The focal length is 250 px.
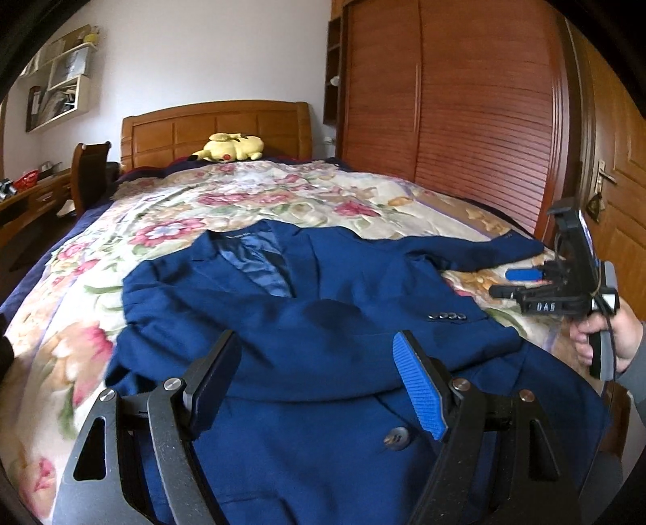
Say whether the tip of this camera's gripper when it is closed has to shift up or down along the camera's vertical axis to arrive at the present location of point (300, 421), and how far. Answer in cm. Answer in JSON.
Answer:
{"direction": "down", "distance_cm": 7.5}

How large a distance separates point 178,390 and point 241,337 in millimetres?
164

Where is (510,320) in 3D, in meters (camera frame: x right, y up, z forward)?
(0.269, -0.069, 0.266)

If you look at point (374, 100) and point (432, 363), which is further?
point (374, 100)

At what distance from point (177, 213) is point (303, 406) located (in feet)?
2.217

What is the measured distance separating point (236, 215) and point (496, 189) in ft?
2.786

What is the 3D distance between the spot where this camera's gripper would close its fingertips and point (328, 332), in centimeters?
10.9

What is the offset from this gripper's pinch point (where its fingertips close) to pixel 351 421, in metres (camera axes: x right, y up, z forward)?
(0.026, -0.076, 0.029)

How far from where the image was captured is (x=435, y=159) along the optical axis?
88.6 cm

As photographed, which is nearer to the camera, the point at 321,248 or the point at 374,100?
the point at 321,248

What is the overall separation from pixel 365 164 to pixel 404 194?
70.5 cm

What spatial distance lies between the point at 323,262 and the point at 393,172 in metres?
0.970

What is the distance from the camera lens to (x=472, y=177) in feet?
2.468

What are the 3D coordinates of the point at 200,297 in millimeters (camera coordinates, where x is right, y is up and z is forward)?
(-130, -29, 256)

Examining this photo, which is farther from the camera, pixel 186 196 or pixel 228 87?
pixel 228 87

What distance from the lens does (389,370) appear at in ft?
0.641

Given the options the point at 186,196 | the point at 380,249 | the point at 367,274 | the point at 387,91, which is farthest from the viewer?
the point at 387,91

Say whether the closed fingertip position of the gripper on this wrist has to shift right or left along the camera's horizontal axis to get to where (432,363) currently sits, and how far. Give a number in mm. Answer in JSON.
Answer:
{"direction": "right", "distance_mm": 44}

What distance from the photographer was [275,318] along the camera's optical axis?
25.2cm

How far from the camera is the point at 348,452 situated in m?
0.133

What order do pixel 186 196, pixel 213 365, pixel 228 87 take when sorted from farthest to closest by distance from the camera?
1. pixel 228 87
2. pixel 186 196
3. pixel 213 365

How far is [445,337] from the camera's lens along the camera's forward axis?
0.231m

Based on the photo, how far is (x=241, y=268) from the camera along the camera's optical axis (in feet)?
1.201

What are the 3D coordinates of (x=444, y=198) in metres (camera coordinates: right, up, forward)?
(0.400, 0.227, 0.687)

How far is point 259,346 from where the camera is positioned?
219 millimetres

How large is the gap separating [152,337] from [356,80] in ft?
5.332

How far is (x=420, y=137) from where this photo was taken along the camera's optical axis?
91.9cm
